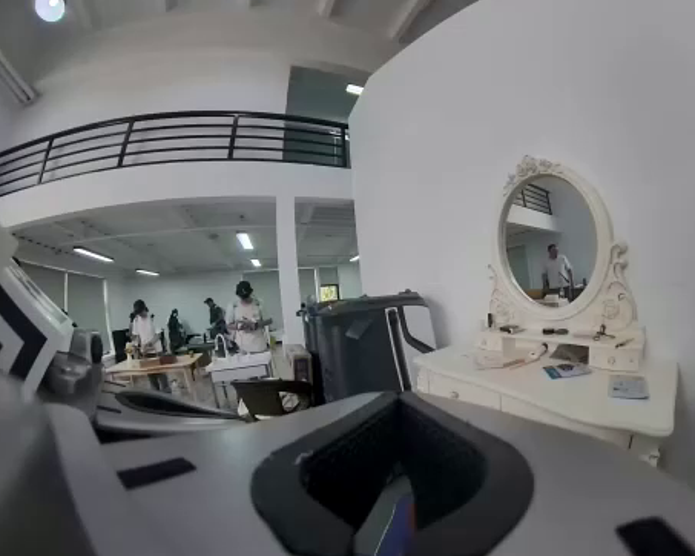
For my depth test, please say which of the spot at (568,171) and the dressing table located at (563,400) is the farther object.
[A] the dressing table located at (563,400) [B] the spot at (568,171)
Answer: B
At what distance from the camera does the spot at (226,358) appear?
[A] 1.3 meters [B] 0.6 meters [C] 2.6 meters
Answer: C
How far is the spot at (428,163) from me, looking through this camera?
[A] 2.3 meters [B] 0.9 meters [C] 1.4 meters
Answer: C
Need depth of the spot at (324,249) from the camera.
[A] 9.6 meters [B] 1.3 meters [C] 2.5 meters [D] 4.9 meters
Answer: D
